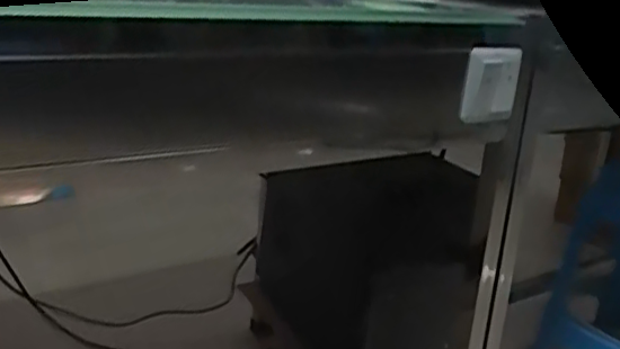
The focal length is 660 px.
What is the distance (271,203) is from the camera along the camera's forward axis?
1.38 metres

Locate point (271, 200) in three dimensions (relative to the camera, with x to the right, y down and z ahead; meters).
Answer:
(-0.081, 0.055, 1.372)

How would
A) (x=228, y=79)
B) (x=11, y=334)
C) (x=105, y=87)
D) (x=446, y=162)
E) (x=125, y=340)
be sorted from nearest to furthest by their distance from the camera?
(x=105, y=87) → (x=446, y=162) → (x=228, y=79) → (x=11, y=334) → (x=125, y=340)

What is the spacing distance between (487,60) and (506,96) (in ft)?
0.23

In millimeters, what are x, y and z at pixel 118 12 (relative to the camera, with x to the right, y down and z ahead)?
(-171, -144, 588)

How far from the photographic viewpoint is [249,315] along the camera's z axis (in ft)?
4.90

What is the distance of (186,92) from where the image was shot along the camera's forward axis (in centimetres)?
95.8

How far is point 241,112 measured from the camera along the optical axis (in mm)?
1191

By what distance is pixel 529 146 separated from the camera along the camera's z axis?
86.6cm

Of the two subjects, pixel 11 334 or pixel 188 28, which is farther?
pixel 11 334

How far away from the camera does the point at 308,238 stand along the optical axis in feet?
4.18

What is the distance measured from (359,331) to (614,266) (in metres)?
0.81

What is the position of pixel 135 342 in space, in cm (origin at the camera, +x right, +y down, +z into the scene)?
(-36.3, 35.2, 137.3)

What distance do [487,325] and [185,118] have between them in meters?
0.56

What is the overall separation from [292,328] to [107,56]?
873 millimetres

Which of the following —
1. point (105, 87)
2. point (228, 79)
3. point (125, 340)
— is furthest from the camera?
point (125, 340)

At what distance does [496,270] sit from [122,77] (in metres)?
0.56

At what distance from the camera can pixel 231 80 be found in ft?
3.41

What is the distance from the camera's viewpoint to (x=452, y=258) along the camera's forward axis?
3.397ft

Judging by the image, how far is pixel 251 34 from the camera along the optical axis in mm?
945

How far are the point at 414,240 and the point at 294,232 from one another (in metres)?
0.36

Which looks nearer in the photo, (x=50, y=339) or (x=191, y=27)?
(x=191, y=27)

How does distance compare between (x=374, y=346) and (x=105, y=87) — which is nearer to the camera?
(x=105, y=87)
